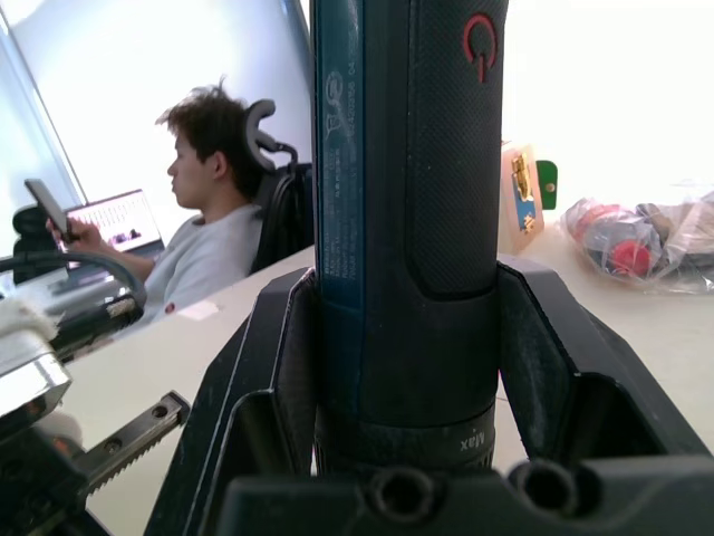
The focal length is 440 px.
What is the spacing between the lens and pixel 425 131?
0.07 meters

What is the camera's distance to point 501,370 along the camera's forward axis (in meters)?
0.09

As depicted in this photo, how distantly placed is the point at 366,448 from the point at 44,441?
112 mm

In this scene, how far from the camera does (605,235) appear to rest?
434 millimetres

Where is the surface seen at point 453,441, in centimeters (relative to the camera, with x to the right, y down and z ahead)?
(1.8, 3.4, 8.4)

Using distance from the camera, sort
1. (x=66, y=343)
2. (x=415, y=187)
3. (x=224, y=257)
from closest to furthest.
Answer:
(x=415, y=187), (x=66, y=343), (x=224, y=257)

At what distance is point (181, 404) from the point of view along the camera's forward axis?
0.597ft

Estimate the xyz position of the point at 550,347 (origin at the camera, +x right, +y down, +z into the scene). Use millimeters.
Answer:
(29, 12, 65)

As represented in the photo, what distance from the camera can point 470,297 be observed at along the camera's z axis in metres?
0.08

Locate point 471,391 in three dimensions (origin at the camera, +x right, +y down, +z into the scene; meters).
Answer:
(0.022, 0.024, 0.083)

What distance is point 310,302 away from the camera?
0.288 feet

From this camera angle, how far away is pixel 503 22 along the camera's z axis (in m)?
0.07

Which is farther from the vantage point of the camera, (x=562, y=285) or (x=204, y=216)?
(x=204, y=216)

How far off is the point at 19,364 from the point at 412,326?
0.10 metres

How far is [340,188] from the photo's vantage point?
0.08m

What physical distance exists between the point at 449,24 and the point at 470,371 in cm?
6.0

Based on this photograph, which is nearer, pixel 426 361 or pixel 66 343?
pixel 426 361

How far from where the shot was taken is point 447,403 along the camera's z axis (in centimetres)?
8.2

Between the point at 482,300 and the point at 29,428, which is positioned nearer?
the point at 482,300

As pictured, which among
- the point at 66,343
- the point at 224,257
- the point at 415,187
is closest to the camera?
the point at 415,187

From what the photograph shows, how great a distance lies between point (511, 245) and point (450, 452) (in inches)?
21.00

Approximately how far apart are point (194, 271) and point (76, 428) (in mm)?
775
